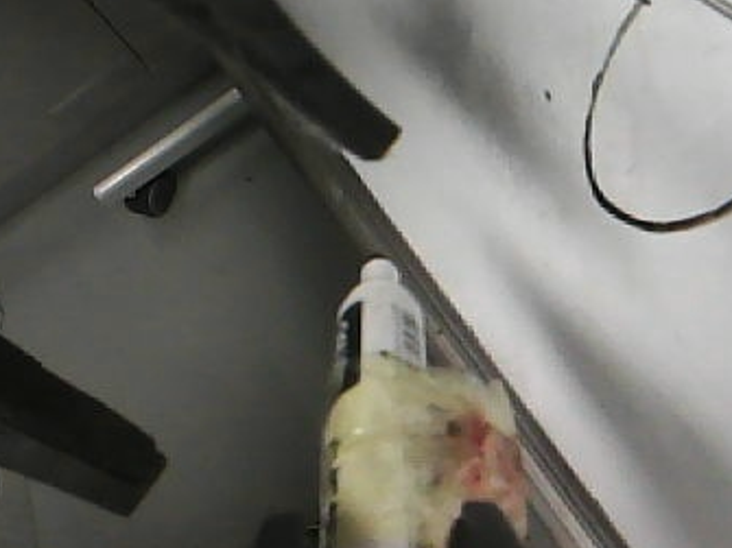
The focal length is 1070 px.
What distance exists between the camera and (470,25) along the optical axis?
0.278 metres

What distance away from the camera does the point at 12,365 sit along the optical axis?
0.504ft

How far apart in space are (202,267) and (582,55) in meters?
1.334

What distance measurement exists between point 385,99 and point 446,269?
0.176 ft

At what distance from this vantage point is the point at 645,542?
26.2cm

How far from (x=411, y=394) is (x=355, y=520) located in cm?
2.8

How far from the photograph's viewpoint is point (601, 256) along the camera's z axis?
256 millimetres

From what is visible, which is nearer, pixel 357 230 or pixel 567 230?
pixel 567 230

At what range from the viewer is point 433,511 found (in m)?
0.124

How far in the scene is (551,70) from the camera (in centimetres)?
25.7

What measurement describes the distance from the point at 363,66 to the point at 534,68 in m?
0.075

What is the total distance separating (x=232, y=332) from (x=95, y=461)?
4.426 feet

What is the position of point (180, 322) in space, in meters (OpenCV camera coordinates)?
(-0.265, 0.069, 1.527)

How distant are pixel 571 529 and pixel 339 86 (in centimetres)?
16.8

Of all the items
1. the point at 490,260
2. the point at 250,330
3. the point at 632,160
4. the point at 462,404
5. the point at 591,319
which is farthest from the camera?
the point at 250,330

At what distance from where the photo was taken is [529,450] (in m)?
0.289

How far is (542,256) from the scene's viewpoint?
273 millimetres

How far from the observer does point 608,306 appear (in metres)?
0.257

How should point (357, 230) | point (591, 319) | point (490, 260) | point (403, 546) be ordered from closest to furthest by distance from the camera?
point (403, 546), point (591, 319), point (490, 260), point (357, 230)

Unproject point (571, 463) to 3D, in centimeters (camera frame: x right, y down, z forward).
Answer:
(5.4, 5.0, 27.9)

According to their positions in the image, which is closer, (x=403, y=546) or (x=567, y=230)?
(x=403, y=546)

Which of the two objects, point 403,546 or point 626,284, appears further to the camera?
point 626,284

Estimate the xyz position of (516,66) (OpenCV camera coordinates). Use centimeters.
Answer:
(3.7, -5.2, 26.7)
